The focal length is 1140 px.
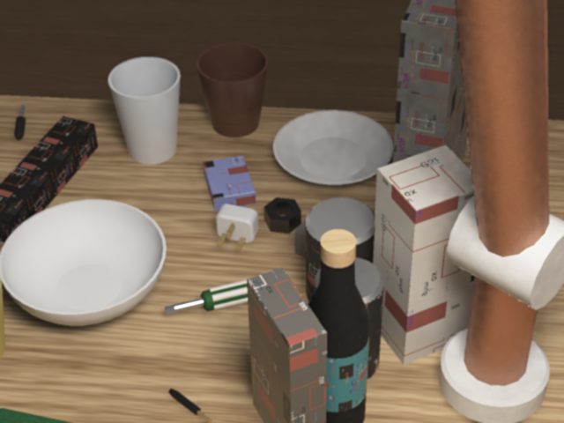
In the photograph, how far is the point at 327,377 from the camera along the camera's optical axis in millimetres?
1040

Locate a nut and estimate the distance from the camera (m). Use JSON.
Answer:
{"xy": [282, 209], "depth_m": 1.335}

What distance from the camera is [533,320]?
1055 millimetres

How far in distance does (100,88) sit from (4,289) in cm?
172.6

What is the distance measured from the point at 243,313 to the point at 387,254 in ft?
0.633

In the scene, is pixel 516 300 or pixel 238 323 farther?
pixel 238 323

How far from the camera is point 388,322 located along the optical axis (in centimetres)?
116.6

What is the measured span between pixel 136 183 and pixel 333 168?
0.792 ft

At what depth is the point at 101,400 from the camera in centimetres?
113.7

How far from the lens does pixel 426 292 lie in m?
1.106

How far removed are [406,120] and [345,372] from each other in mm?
306

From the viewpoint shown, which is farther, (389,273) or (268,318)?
(389,273)

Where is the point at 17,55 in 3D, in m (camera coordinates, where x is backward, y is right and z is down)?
(-3.046, -0.707, -0.415)

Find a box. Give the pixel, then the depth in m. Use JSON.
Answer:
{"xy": [285, 352], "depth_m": 0.969}

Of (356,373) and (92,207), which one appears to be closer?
(356,373)

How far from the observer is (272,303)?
99.1cm

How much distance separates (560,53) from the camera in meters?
3.012

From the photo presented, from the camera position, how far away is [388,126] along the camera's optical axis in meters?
1.466

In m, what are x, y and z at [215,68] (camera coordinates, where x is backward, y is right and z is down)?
(-1.455, -0.085, -0.182)
